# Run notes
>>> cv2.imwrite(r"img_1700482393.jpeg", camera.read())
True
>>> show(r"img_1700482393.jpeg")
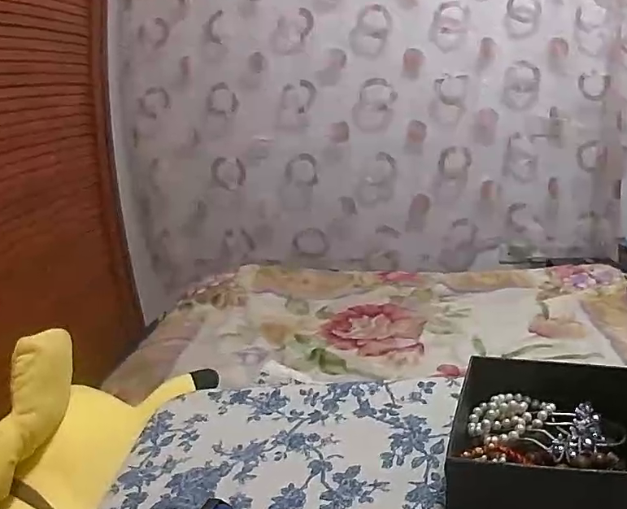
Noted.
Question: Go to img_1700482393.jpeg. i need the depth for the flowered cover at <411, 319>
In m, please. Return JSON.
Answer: {"estimate_m": 1.22}

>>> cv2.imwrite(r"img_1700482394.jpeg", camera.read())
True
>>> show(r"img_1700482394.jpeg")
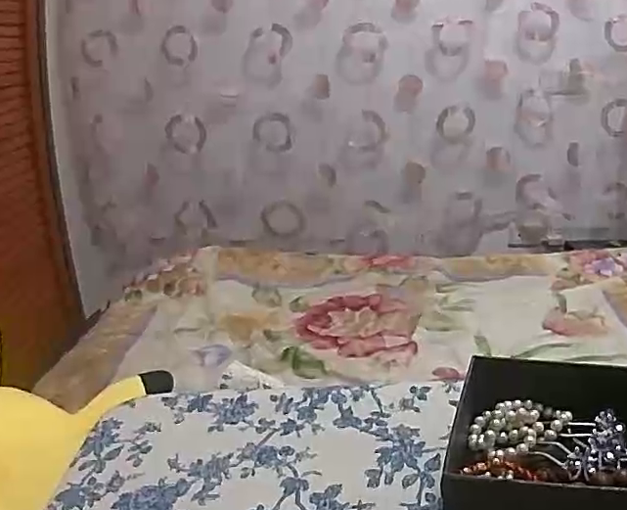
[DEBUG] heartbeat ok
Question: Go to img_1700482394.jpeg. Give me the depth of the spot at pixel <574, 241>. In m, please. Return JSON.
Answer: {"estimate_m": 2.17}

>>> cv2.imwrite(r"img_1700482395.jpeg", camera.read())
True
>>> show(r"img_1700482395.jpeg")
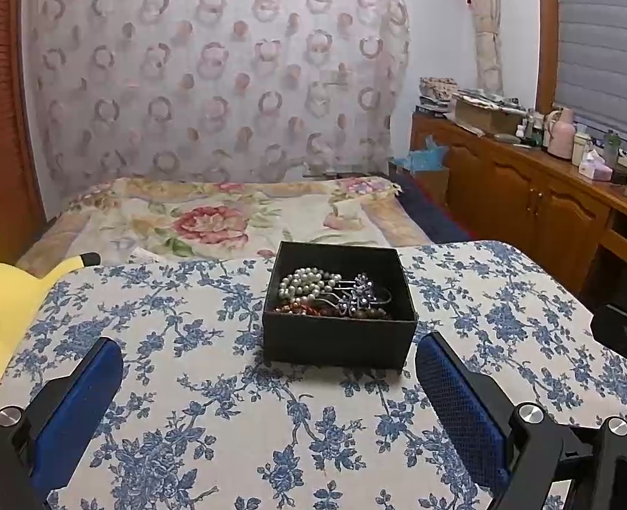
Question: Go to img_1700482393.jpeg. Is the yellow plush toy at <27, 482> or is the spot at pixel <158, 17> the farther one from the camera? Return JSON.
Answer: {"estimate": "spot at pixel <158, 17>"}

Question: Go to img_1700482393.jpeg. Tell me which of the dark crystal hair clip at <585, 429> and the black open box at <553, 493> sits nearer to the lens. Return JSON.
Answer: {"estimate": "black open box"}

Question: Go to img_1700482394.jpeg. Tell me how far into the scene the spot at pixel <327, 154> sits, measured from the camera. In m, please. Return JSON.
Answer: {"estimate_m": 2.15}

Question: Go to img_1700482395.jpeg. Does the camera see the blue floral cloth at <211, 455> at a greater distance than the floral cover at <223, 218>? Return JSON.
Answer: {"estimate": false}

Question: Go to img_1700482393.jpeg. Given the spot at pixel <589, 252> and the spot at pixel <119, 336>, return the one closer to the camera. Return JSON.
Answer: {"estimate": "spot at pixel <119, 336>"}

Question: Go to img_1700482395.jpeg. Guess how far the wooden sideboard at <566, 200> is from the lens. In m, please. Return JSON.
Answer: {"estimate_m": 1.23}

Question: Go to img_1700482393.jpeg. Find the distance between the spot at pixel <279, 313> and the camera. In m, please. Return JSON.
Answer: {"estimate_m": 1.32}

